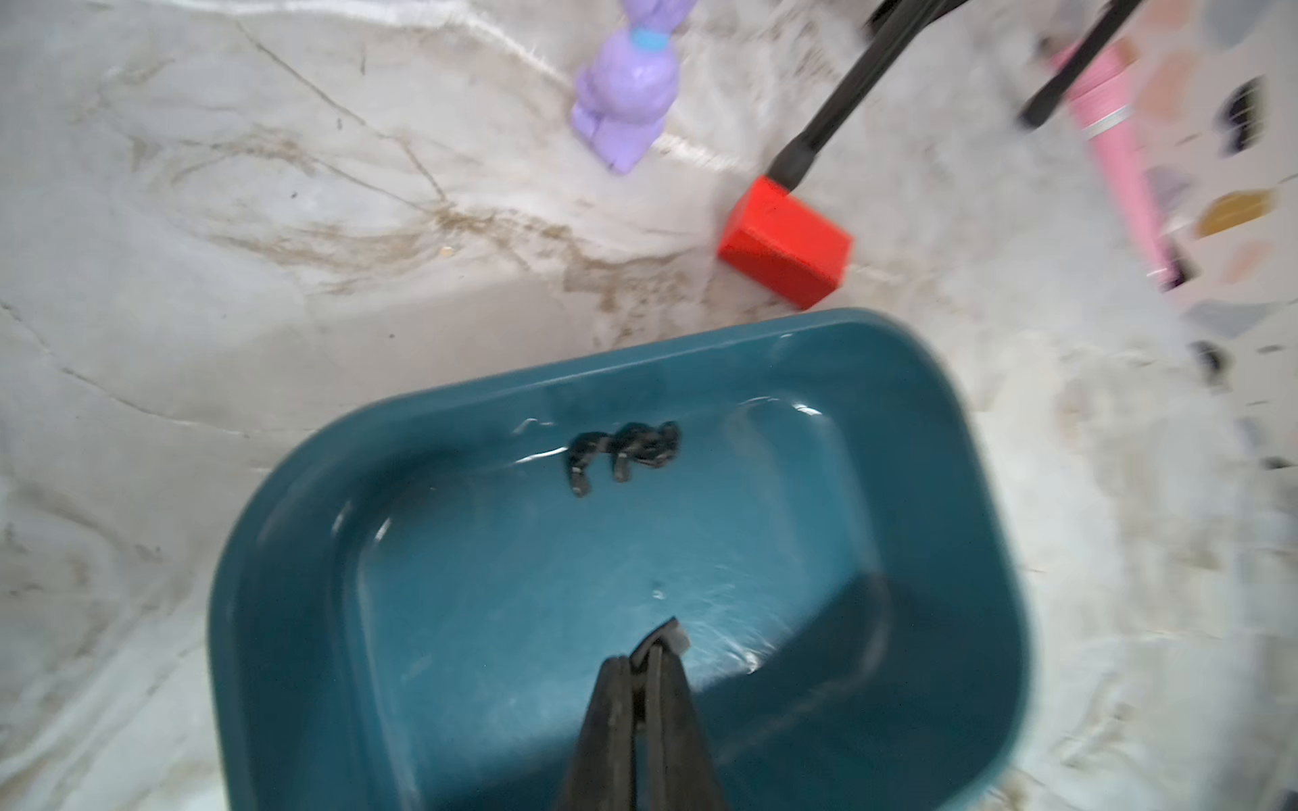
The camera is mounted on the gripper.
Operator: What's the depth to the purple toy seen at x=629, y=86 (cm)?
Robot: That's 17.2 cm.
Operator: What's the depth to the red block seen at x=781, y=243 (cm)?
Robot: That's 20.7 cm.
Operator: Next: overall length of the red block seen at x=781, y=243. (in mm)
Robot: 59 mm.
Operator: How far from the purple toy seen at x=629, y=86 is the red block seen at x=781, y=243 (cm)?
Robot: They're about 8.8 cm apart.
